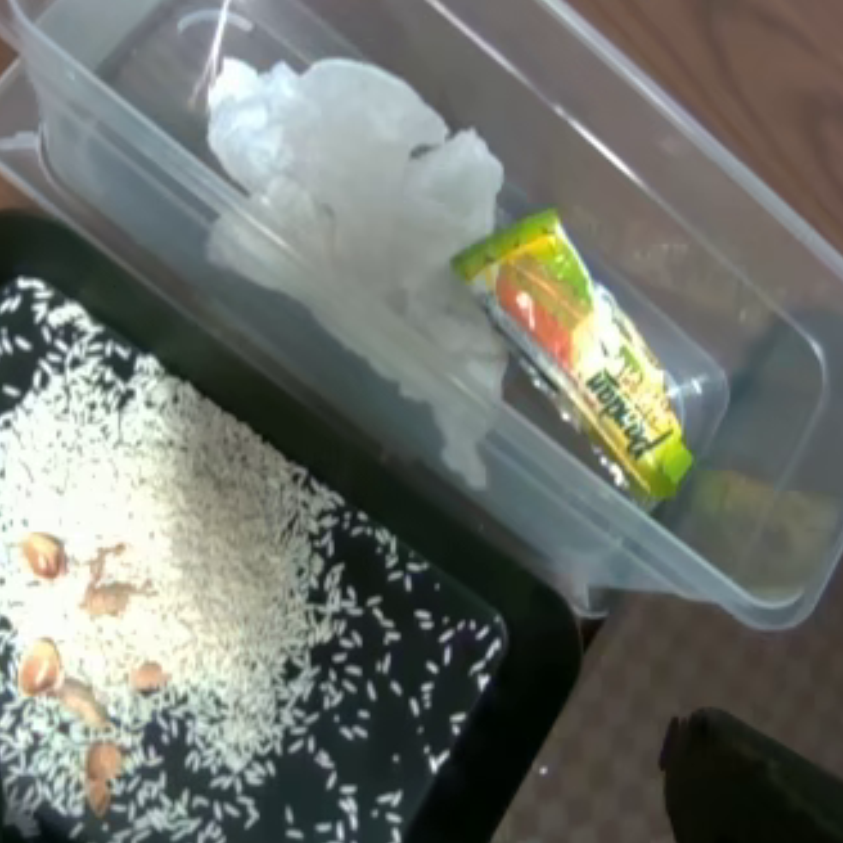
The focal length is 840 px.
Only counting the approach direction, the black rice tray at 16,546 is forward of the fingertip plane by 18.5 centimeters.
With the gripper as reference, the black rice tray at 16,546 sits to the left.
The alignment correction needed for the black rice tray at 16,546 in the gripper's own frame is 11.1 centimeters to the left and 8.7 centimeters down.
